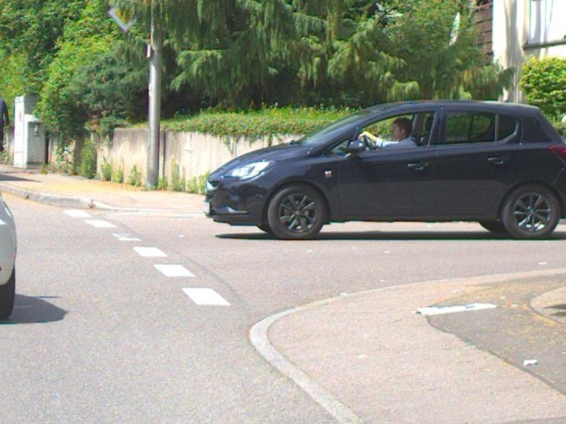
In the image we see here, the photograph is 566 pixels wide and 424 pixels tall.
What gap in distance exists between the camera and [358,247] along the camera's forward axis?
27.0 meters

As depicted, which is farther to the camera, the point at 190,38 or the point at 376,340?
the point at 190,38

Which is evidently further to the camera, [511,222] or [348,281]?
[511,222]

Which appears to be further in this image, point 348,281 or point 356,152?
point 356,152

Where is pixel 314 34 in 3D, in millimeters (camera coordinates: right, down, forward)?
(453, -2605, 39726)

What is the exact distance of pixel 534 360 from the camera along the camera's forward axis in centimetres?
1454

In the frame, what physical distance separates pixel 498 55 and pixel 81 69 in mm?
7842

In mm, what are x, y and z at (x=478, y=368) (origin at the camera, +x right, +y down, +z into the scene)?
(1028, 819, 14291)

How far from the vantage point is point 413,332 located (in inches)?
653

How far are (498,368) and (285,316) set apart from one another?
4575 mm

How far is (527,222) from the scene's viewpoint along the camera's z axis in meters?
28.8

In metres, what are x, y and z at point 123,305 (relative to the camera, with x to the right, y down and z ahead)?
(-1.14, 0.66, 19.21)

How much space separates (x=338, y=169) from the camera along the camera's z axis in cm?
2846

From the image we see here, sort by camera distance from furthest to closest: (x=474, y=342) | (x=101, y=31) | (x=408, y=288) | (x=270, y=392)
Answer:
(x=101, y=31) > (x=408, y=288) > (x=474, y=342) > (x=270, y=392)

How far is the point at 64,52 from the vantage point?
53770 mm

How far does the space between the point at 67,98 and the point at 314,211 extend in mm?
22916

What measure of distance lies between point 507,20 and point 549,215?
22986 mm

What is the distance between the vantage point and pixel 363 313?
18470 millimetres

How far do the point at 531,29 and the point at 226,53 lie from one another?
421 inches

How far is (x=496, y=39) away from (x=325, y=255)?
80.5 feet

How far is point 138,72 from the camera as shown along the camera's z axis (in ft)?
154

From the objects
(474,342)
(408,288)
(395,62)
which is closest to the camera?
(474,342)

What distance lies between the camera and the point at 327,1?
42176 mm
